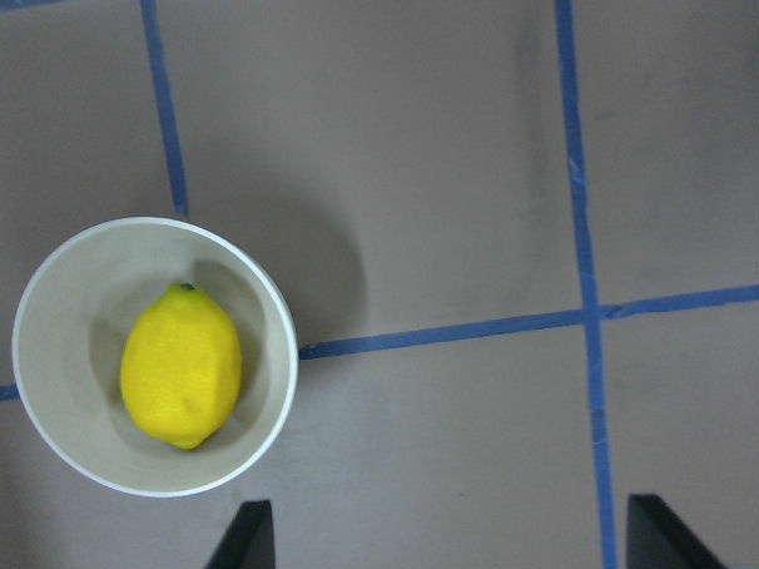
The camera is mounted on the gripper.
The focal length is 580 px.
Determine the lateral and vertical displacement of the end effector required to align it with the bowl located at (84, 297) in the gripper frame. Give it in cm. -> left 19.5, up 4.0
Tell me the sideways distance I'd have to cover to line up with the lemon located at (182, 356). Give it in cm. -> left 13.3
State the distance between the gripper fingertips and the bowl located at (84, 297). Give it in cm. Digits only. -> 26.7
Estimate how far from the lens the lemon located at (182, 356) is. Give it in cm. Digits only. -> 31.8
